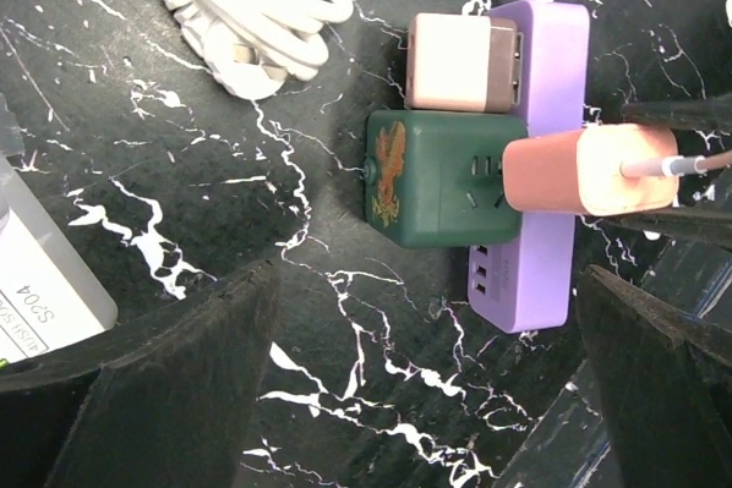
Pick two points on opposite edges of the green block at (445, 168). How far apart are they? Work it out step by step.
Physical span ≈ 5.4 cm
Edge pixels: (444, 246), (447, 112)
Span in pixels = √((447 − 444)² + (246 − 112)²) = 134 px
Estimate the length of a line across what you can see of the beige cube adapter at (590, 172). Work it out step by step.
Physical span ≈ 2.6 cm
Edge pixels: (588, 127), (593, 215)
Span in pixels = √((593 − 588)² + (215 − 127)²) = 88 px
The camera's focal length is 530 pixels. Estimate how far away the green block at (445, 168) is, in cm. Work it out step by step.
Depth = focal length × physical span / span in pixels = 530 × 5.4 / 134 = 21.4 cm
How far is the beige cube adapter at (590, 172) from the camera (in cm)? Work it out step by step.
Depth = focal length × physical span / span in pixels = 530 × 2.6 / 88 = 15.7 cm
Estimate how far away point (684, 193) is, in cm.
36.1
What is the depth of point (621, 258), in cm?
34.6
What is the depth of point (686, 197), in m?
0.36
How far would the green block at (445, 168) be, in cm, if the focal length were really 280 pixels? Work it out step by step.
Depth = focal length × physical span / span in pixels = 280 × 5.4 / 134 = 11.3 cm
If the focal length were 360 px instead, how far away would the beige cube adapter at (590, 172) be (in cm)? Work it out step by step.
Depth = focal length × physical span / span in pixels = 360 × 2.6 / 88 = 10.6 cm
